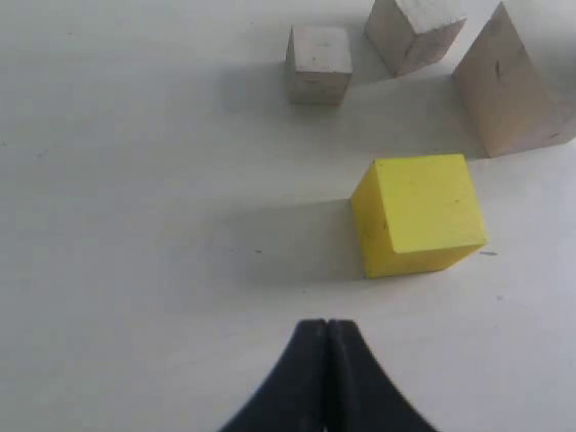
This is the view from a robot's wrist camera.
> Between the yellow cube @ x=415, y=205 and the small wood cube @ x=413, y=33, which sits closer to the tool tip?
the yellow cube
> What's the forward offset of the slightly smaller wood cube @ x=320, y=66 from the fingertips along the tool axis?
0.260 m
> gripper axis vs the slightly smaller wood cube @ x=320, y=66: inside 0.022 m?
nope
